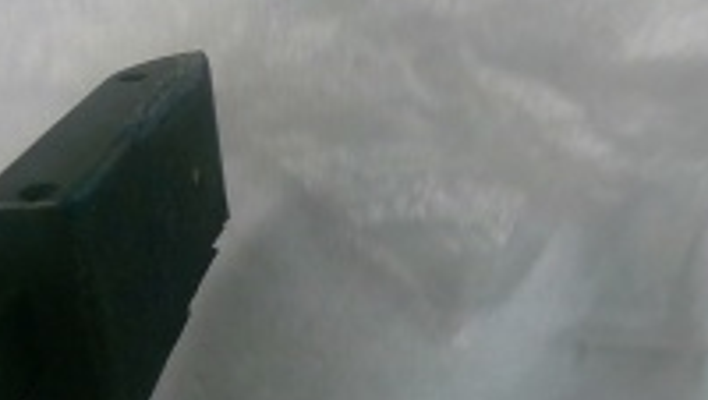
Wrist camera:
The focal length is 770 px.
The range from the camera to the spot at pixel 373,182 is 11.5 centimetres.
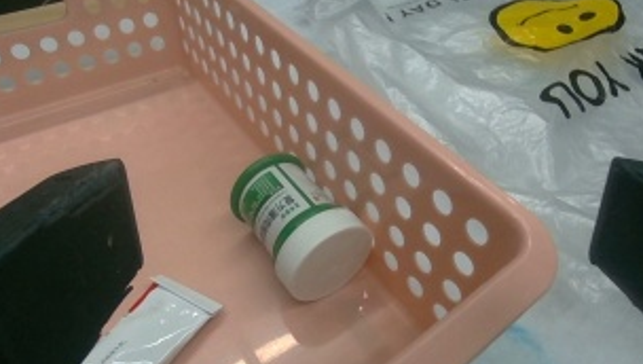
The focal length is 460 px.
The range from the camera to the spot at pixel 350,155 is 18.3 centimetres.
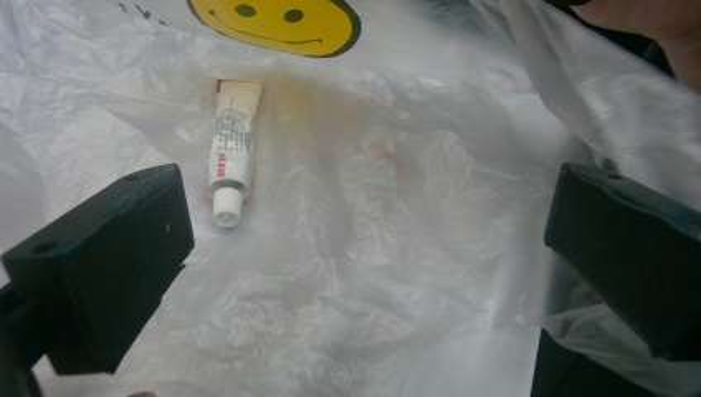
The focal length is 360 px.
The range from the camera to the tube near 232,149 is 20.6 centimetres.
